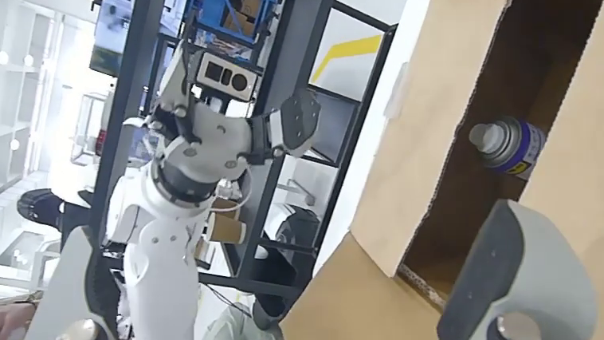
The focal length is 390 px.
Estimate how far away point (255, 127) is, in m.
0.348
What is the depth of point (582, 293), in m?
0.075
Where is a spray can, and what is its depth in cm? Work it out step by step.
Pixel: (511, 144)
Opposite edges: (492, 170), (516, 120)
Size in the image = √((516 - 492)² + (170 - 120)²) = 55 px
True size ≈ 4.3 cm
Distance from the camera = focal length × true size / size in the image = 390 × 4.3 / 55 = 30.5 cm
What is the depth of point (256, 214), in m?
0.861
